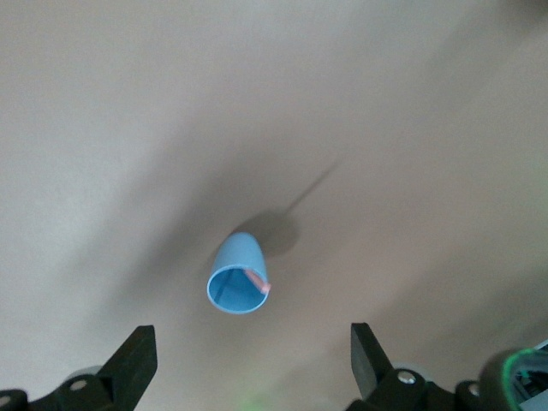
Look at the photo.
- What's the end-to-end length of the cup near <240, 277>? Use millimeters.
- It measures roughly 110 mm.
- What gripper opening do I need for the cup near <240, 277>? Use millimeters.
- Around 72 mm across.
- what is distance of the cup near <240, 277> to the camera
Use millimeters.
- Roughly 479 mm.
